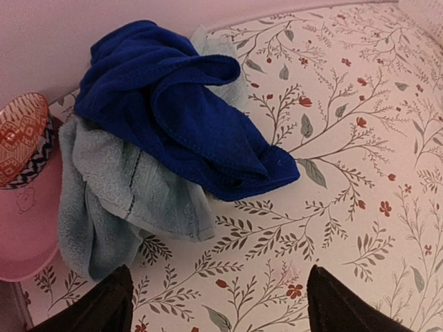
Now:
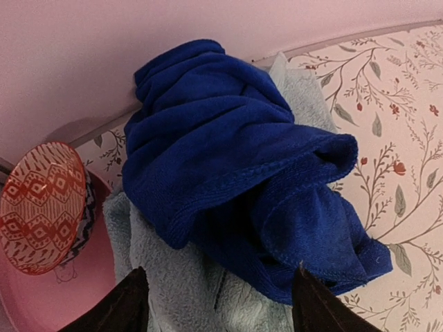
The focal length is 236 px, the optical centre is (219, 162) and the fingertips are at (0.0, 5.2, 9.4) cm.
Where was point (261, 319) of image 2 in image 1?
[170, 205]
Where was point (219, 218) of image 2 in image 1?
[131, 111]
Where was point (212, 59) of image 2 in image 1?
[144, 29]
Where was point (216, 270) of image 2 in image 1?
[132, 158]
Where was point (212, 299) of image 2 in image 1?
[128, 180]
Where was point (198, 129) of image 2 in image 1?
[124, 63]
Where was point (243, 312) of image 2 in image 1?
[152, 191]
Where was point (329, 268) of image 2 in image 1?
[226, 158]
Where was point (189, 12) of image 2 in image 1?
out of view
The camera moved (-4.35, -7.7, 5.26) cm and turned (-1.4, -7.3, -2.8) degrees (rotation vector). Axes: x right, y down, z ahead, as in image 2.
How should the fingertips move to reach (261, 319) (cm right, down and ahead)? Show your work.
Match in image 1: (170, 205)
Lens distortion: too large to triangulate
Depth by eye ≈ 12.7 cm
Right of the camera ≈ 2.7 cm
Down from the camera ≈ 10.1 cm
Offset = (right, down, depth) − fingertips = (2.7, 10.1, 12.7) − (0.0, 5.2, 9.4) = (2.7, 4.9, 3.3) cm
Between the fingers? no
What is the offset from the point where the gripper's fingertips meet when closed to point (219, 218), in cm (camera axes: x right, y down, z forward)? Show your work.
Match in image 1: (131, 111)
Lens distortion: small
Corrected for the turn = (131, 111) rotated by (1.4, 7.3, 2.8) degrees = (166, 104)
Shift in y = 104 − 218 = -114 px
Pixels from centre = 104 − 162 = -58 px
Depth = (focal length × move down − pixels from centre × move ahead) / shift = (236 × (-7.7) − (-58) × 5.26) / (-114) = (-1817.2 − (-305.08)) / (-114) = -1512.12 / (-114) = 13.3 cm
Right of the camera = (x − centre x) × depth / focal length = (219 − 219) × 13.3 / 236 = 0.0 cm
Down from the camera = (y − centre y) × depth / focal length = (218 − 162) × 13.3 / 236 = 3.2 cm
Offset = (right, down, depth) − fingertips = (0.0, 3.2, 13.3) − (0.0, 5.2, 9.4) = (0.0, -2.0, 3.9) cm
Between the fingers? no
